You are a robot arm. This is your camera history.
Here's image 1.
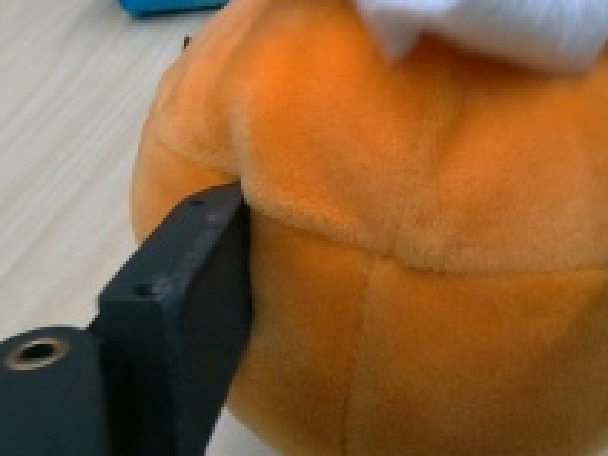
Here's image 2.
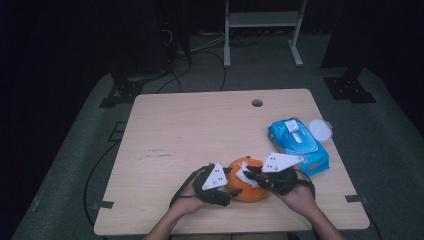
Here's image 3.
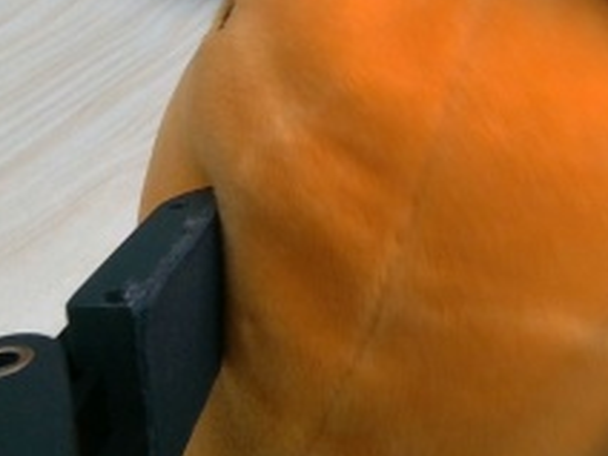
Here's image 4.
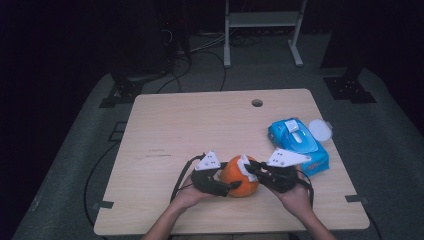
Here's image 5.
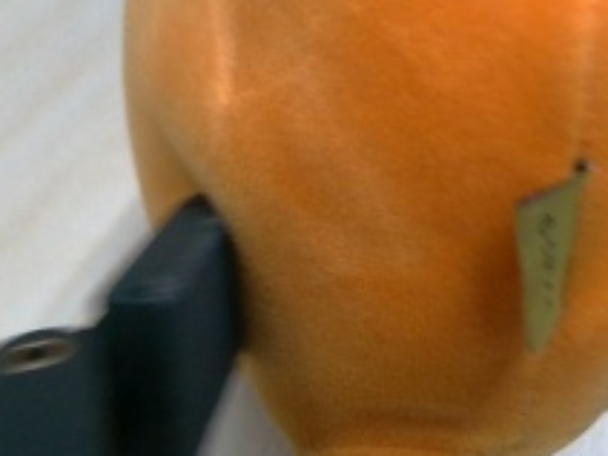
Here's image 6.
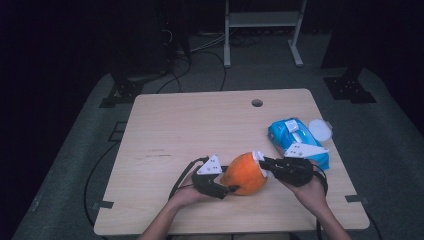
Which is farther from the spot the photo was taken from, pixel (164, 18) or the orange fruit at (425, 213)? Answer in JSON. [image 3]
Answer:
{"estimate": "pixel (164, 18)"}
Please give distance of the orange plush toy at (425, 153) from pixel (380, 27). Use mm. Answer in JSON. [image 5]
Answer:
{"estimate_mm": 14}
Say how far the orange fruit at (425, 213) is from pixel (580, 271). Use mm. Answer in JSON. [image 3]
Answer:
{"estimate_mm": 20}
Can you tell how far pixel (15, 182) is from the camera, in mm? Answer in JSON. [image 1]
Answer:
{"estimate_mm": 268}
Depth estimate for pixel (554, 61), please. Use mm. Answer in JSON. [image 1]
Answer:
{"estimate_mm": 74}
